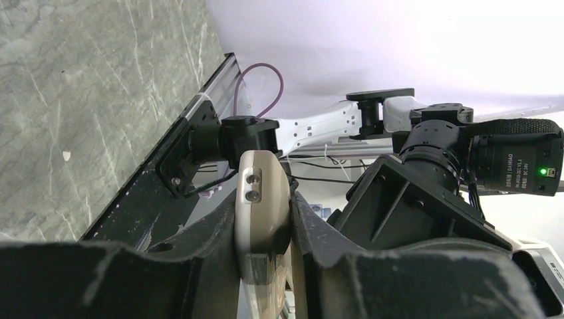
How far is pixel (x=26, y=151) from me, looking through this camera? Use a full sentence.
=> The camera is separated from pixel (x=26, y=151) by 25.4 cm.
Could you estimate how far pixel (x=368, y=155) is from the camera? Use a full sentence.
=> Pixel (x=368, y=155) sits 77.5 cm from the camera.
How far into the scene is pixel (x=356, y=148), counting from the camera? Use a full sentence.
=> The depth of pixel (x=356, y=148) is 77.9 cm.
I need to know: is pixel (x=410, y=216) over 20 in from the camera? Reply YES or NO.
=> NO
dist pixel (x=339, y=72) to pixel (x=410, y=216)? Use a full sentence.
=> As the crow flies, pixel (x=339, y=72) to pixel (x=410, y=216) is 55.0 cm.
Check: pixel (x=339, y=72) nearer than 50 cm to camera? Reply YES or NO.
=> NO
